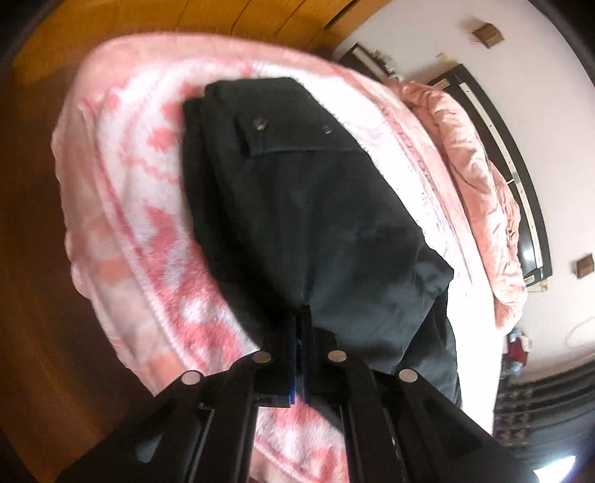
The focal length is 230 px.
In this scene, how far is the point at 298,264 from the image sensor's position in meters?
0.144

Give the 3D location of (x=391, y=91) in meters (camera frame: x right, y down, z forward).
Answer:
(0.458, -0.784, 0.837)

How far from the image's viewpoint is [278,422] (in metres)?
0.132

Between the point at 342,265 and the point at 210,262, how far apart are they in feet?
0.303

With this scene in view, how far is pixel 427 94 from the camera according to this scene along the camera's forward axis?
29.57 inches

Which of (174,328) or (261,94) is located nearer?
(174,328)

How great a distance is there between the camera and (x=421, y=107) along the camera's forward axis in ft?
2.690

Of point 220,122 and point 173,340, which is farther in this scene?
point 220,122

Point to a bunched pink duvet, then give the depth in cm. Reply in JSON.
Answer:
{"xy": [480, 178], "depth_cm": 70.3}

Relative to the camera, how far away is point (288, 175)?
0.547 feet

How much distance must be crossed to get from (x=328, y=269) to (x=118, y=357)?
150mm

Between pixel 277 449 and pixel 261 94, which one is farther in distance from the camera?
pixel 261 94

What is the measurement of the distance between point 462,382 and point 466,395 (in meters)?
0.075

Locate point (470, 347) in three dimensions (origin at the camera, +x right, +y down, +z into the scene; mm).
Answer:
(443, 241, 423)

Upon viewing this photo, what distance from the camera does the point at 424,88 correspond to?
0.754 metres

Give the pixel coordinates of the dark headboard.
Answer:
(521, 178)

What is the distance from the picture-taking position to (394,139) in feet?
1.461

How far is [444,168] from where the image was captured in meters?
0.779

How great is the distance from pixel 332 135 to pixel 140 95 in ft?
0.655
